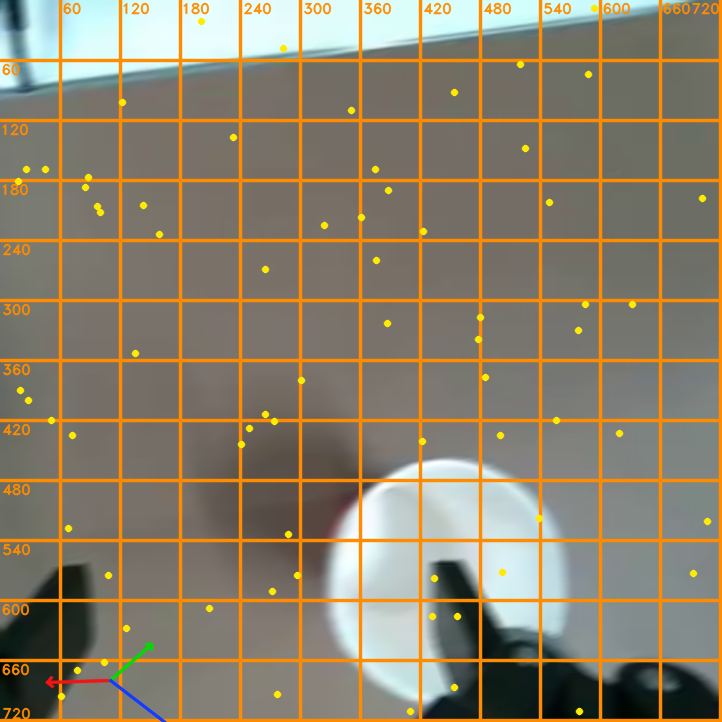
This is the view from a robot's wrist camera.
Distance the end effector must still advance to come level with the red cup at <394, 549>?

3.8 inches

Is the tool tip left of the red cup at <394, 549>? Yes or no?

yes

